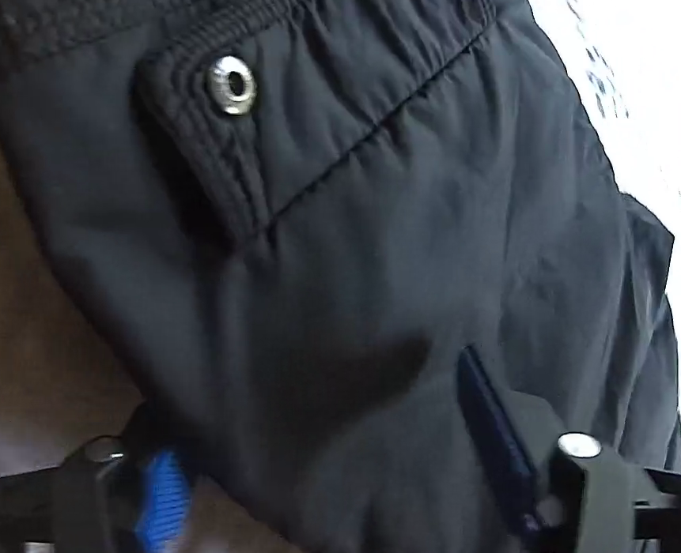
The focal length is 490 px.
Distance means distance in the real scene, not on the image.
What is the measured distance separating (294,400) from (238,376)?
0.54 inches

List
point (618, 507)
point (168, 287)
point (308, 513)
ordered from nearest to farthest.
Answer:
point (618, 507) → point (168, 287) → point (308, 513)

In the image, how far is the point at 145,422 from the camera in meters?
0.088

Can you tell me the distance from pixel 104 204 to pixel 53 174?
10 mm

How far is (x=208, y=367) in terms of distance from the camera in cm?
8.5

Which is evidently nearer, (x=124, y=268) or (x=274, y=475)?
(x=124, y=268)

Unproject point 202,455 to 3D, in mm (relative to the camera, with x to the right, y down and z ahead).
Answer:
(-27, 35, 88)

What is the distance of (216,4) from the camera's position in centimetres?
7.9

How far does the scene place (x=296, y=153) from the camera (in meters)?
0.090

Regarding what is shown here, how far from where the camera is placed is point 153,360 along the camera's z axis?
7.9 cm

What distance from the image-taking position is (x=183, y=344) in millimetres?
82

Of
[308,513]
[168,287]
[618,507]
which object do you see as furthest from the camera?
[308,513]

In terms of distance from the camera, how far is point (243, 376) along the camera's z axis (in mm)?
89

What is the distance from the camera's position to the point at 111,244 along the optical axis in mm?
74

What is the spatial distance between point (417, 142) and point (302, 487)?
83mm

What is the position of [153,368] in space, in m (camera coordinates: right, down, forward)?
(-0.033, 0.017, 0.080)

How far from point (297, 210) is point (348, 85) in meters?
0.030

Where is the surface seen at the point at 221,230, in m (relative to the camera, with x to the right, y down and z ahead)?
(-0.021, -0.008, 0.083)

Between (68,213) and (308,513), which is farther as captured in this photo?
(308,513)

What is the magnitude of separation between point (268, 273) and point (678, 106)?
93.4 cm

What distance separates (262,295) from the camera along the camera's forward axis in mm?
89

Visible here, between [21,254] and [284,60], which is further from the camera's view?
[21,254]

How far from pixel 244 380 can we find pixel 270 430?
0.013m
